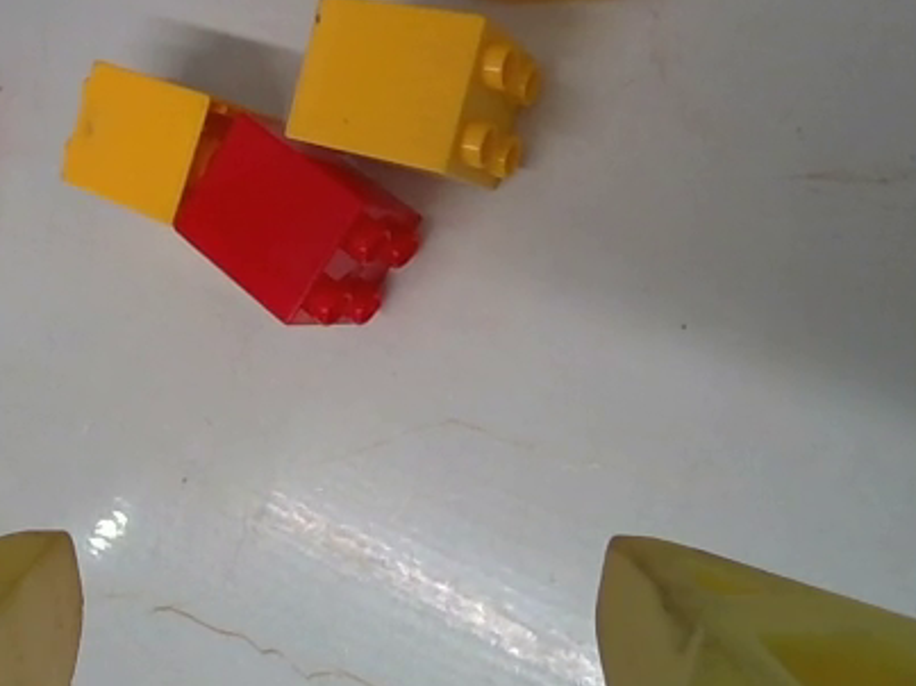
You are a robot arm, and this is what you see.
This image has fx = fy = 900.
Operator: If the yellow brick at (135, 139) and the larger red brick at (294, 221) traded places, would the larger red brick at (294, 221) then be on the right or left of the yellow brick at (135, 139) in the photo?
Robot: Left
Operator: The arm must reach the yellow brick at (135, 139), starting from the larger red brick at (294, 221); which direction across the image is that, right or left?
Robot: Left
